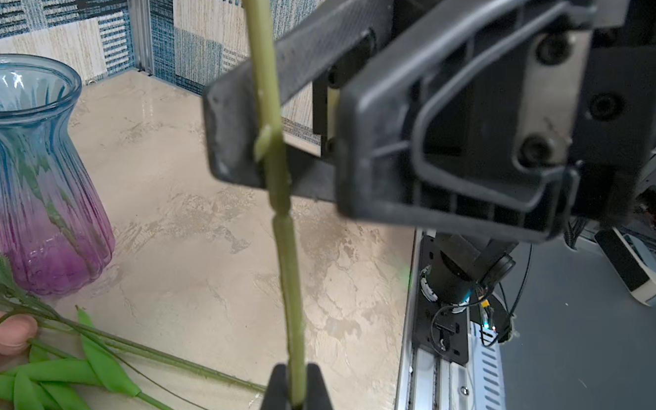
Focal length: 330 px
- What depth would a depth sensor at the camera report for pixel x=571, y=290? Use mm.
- Pixel x=571, y=290 sits about 603 mm away.
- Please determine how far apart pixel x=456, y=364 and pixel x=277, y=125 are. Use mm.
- That's roughly 458 mm.
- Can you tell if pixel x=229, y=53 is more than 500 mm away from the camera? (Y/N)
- Y.
